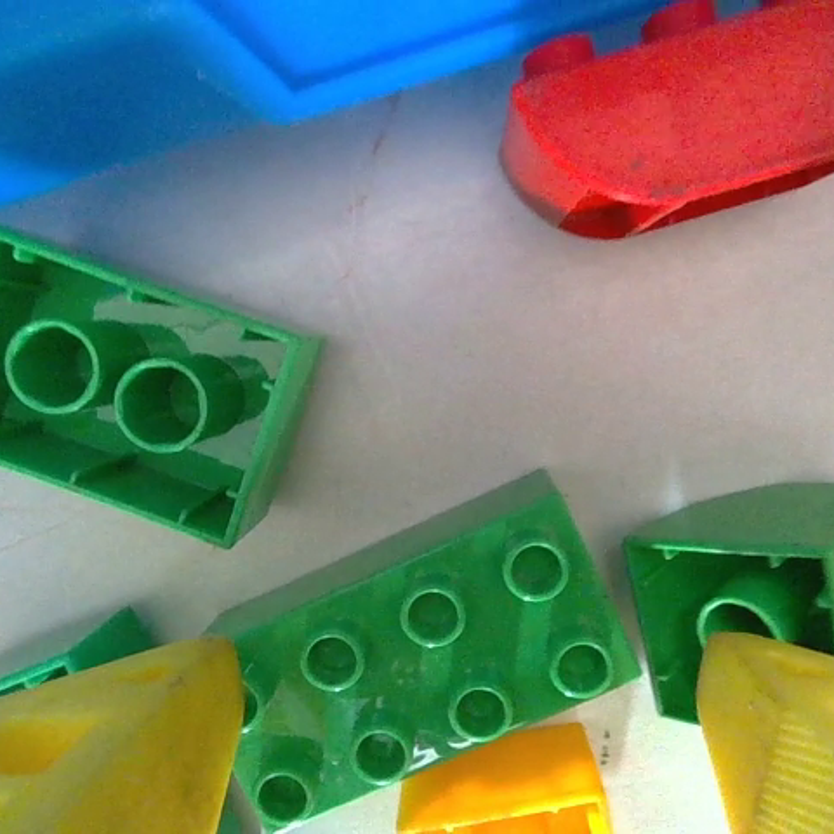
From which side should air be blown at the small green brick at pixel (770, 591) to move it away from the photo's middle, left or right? left
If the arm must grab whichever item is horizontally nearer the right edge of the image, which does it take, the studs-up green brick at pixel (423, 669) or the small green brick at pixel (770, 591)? the small green brick
